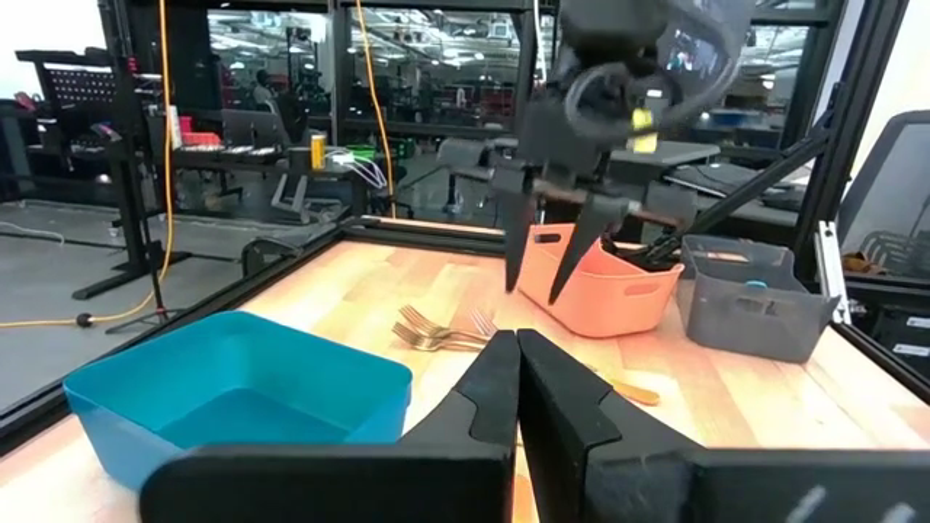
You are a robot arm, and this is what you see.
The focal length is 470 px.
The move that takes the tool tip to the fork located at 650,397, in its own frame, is 15.1 centimetres right, 19.8 centimetres down and 25.8 centimetres forward.
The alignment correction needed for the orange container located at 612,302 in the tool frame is 14.1 centimetres right and 15.2 centimetres down.
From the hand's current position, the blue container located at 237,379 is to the left.
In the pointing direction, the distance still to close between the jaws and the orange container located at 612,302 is 36.2 centimetres.
